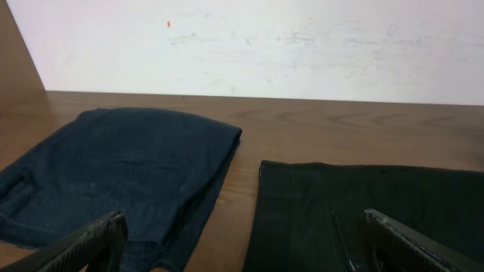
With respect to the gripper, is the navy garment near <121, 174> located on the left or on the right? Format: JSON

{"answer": "left"}

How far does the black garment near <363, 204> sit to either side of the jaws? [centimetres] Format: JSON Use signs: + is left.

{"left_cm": -15.1}

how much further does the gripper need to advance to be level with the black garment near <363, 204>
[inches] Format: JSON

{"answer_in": 6.7}

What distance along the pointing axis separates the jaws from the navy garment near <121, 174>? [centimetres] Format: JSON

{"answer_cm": 17.7}

